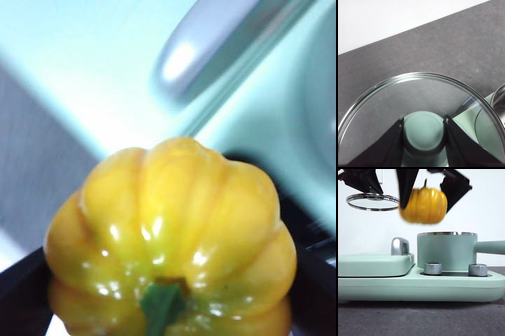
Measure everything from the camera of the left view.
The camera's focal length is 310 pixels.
Question: how much farther is the spot at <8, 205> compared to the spot at <315, 11>
(Unit: centimeters)
Answer: The spot at <8, 205> is farther from the camera than the spot at <315, 11> by 11.6 centimeters.

Question: The chrome handle near <219, 41> or the spot at <119, 28>: which one is farther away from the camera?
Answer: Between the chrome handle near <219, 41> and the spot at <119, 28>, the object deeper in the scene is the spot at <119, 28>.

Question: Could you tell me how far apart the spot at <119, 28> and the chrome handle near <219, 41> really are, in centimeters?
Answer: As the crow flies, the spot at <119, 28> to the chrome handle near <219, 41> is 6.5 centimeters.

Question: Is the spot at <292, 91> nearer than 32 centimeters to the camera or not? Write 1 for yes and 0 for no.
Answer: 1

